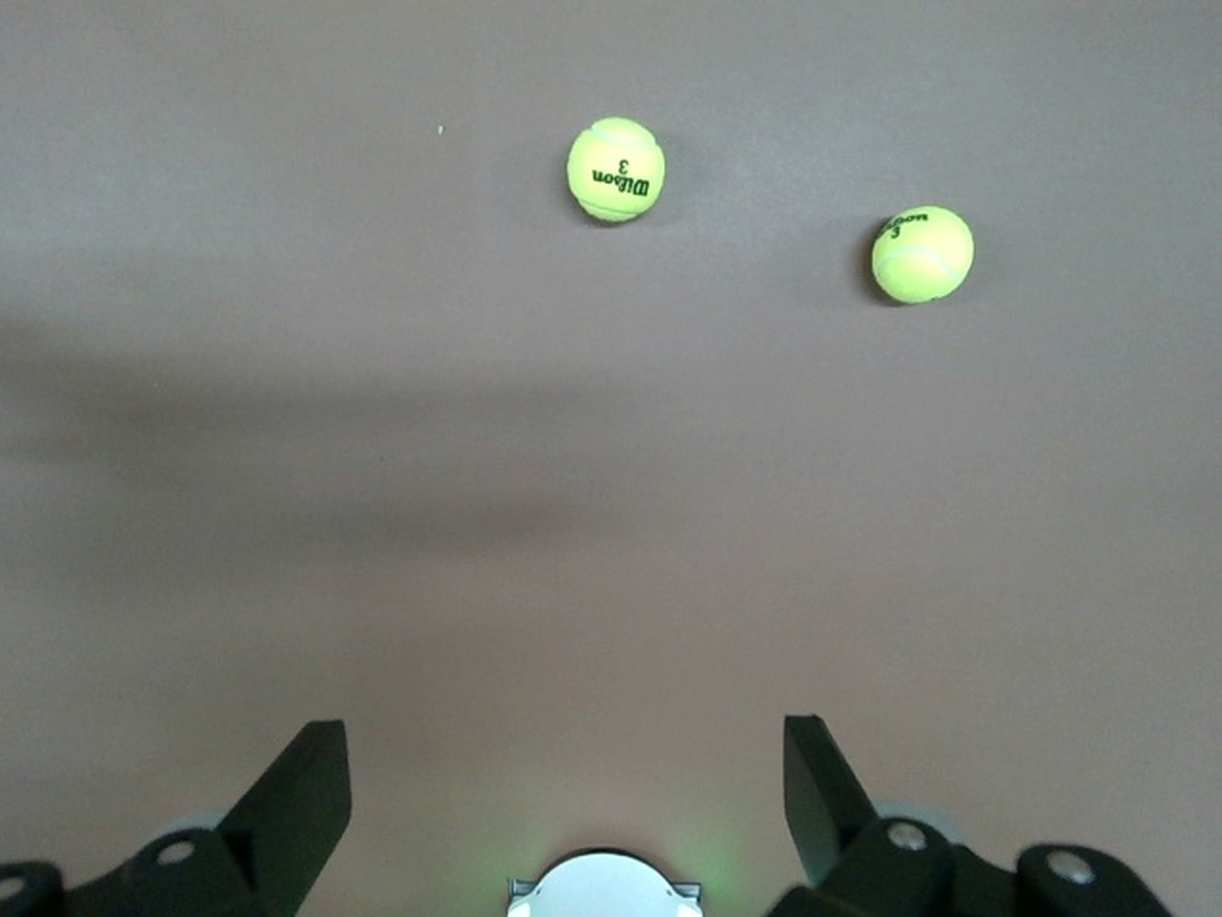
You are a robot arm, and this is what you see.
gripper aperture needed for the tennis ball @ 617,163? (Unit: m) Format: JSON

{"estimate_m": 0.066}

